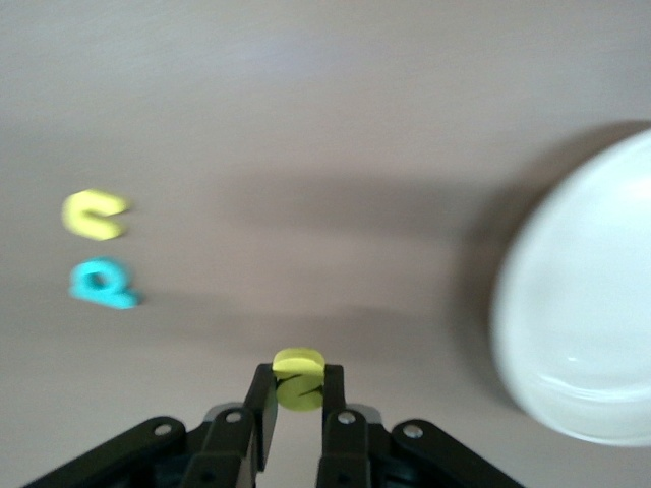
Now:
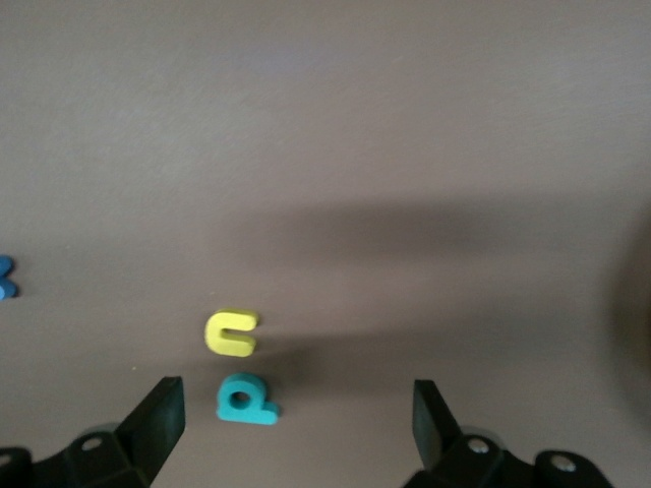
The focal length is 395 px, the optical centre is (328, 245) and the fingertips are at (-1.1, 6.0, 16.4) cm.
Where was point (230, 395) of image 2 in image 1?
[87, 274]
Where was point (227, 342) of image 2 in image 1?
[86, 223]
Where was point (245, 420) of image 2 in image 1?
[96, 300]
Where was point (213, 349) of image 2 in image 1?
[68, 228]
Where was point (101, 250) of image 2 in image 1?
out of view
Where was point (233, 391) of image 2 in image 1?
[91, 272]
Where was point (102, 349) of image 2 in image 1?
out of view
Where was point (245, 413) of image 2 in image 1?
[99, 294]
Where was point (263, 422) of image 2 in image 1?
[117, 305]
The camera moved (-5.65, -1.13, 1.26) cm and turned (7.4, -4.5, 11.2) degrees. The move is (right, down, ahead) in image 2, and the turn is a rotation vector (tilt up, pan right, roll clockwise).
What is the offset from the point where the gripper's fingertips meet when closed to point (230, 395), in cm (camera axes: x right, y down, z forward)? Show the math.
Match in image 1: (87, 274)
Lens distortion: small
With the camera's turn undone = (87, 274) rotated by (-7.4, 4.5, -11.2) degrees = (137, 366)
Shift in x = 137 - 230 = -93 px
Pixels from centre = 137 - 328 = -191 px
Depth = (focal length * move right - pixels from centre * move ahead) / shift = (395 * (-5.65) - (-191) * 1.26) / (-93) = (-2231.75 - (-240.66)) / (-93) = -1991.09 / (-93) = 21.4 cm
Right of the camera = (x - centre x) * depth / focal length = (230 - 328) * 21.4 / 395 = -5.3 cm
Down from the camera = (y - centre y) * depth / focal length = (395 - 245) * 21.4 / 395 = 8.1 cm
From the fingertips = (right, down, depth) - fingertips = (-5.3, 8.1, 21.4) - (-1.1, 6.0, 16.4) = (-4.2, 2.1, 5.0) cm
Between the fingers? no
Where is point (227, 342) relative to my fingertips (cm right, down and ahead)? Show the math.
Match in image 1: (86, 223)
Lens distortion: small
With the camera's turn undone = (86, 223) rotated by (-7.4, 4.5, -11.2) degrees = (130, 317)
Shift in x = 130 - 227 = -97 px
Pixels from centre = 130 - 328 = -198 px
Depth = (focal length * move right - pixels from centre * move ahead) / shift = (395 * (-5.65) - (-198) * 1.26) / (-97) = (-2231.75 - (-249.48)) / (-97) = -1982.27 / (-97) = 20.4 cm
Right of the camera = (x - centre x) * depth / focal length = (227 - 328) * 20.4 / 395 = -5.2 cm
Down from the camera = (y - centre y) * depth / focal length = (342 - 245) * 20.4 / 395 = 5.0 cm
From the fingertips = (right, down, depth) - fingertips = (-5.2, 5.0, 20.4) - (-1.1, 6.0, 16.4) = (-4.1, -1.0, 4.0) cm
Between the fingers? no
